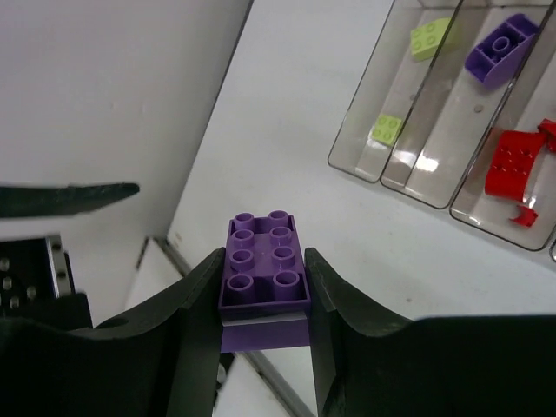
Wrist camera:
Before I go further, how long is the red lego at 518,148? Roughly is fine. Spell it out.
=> two inches
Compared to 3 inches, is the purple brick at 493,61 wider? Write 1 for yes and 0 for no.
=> 0
